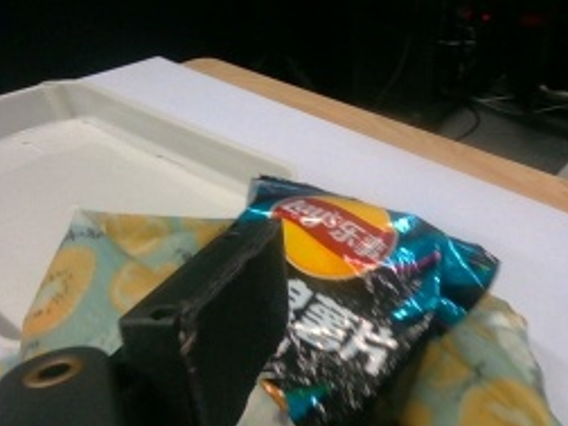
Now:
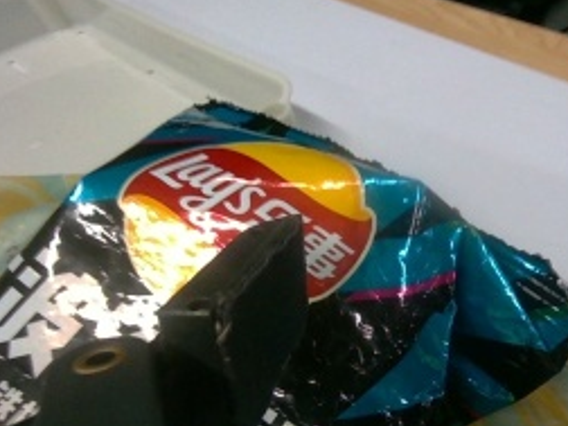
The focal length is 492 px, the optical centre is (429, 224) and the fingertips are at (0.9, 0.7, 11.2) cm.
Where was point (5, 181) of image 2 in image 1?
[150, 218]
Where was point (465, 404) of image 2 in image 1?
[442, 320]
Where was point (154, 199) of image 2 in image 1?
[289, 219]
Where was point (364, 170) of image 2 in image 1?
[386, 210]
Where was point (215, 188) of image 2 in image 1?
[316, 215]
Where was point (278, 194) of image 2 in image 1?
[349, 219]
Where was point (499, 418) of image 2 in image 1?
[457, 327]
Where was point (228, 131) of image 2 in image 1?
[301, 190]
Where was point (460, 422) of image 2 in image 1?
[438, 335]
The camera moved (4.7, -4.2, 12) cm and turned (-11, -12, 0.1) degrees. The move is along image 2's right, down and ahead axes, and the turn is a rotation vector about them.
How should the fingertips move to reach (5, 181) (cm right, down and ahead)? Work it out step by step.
Same point in image 1: (150, 218)
Lens distortion: small
With the camera's turn undone = (150, 218) rotated by (11, 12, -0.1) degrees = (269, 127)
Disparity in x = 269 - 5 = 264 px
Pixels from centre = 269 - 429 = -160 px
Depth = (focal length · move right - pixels from centre · move ahead) / disparity = (492 · 4.7 - (-160) · 12) / 264 = (2312.4 - (-1920)) / 264 = 4232.4 / 264 = 16.0 cm
Right of the camera ≈ -14.0 cm
Down from the camera ≈ -1.4 cm
From the fingertips = (right, down, depth) - fingertips = (-14.0, -1.4, 16.0) - (0.9, 0.7, 11.2) = (-14.9, -2.1, 4.8) cm
If I closed now, would that point be between the fingertips? no
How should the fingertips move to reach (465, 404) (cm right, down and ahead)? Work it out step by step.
Same point in image 1: (442, 320)
Lens distortion: small
With the camera's turn undone = (442, 320) rotated by (11, 12, -0.1) degrees = (546, 225)
Disparity in y = 225 - 404 = -179 px
Pixels from centre = 225 - 224 = 1 px
Depth = (focal length · move down - pixels from centre · move ahead) / disparity = (492 · (-4.2) - 1 · 12) / (-179) = (-2066.4 - 12) / (-179) = -2078.4 / (-179) = 11.6 cm
Right of the camera = (x - centre x) · depth / focal length = (465 - 429) · 11.6 / 492 = 0.8 cm
Down from the camera = (y - centre y) · depth / focal length = (404 - 224) · 11.6 / 492 = 4.2 cm
From the fingertips = (right, down, depth) - fingertips = (0.8, 4.2, 11.6) - (0.9, 0.7, 11.2) = (-0.1, 3.5, 0.4) cm
If I closed now, would that point be between the fingertips? no
